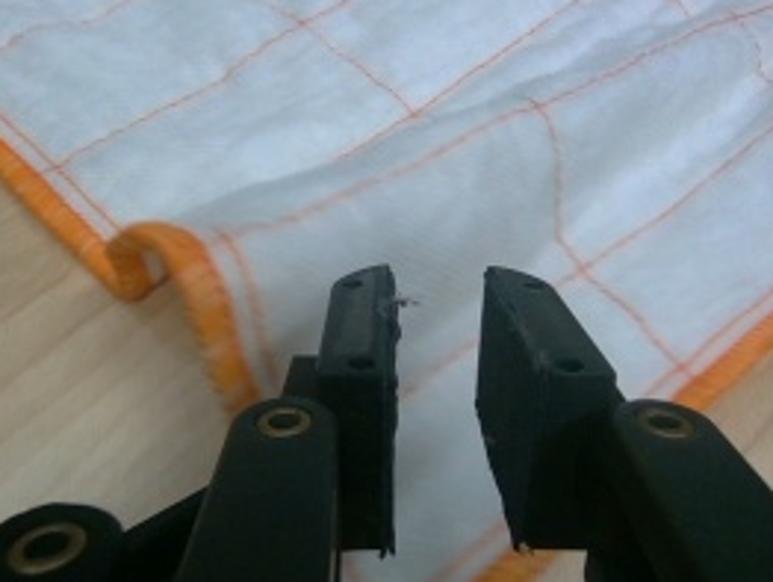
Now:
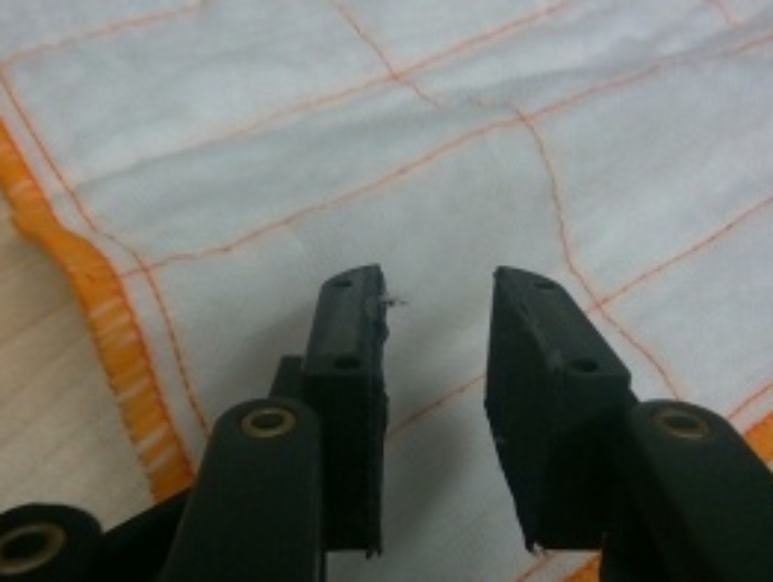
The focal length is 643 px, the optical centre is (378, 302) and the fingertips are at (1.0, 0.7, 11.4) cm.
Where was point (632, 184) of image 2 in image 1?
[613, 168]
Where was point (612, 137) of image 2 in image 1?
[606, 124]
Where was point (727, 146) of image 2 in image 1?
[684, 131]
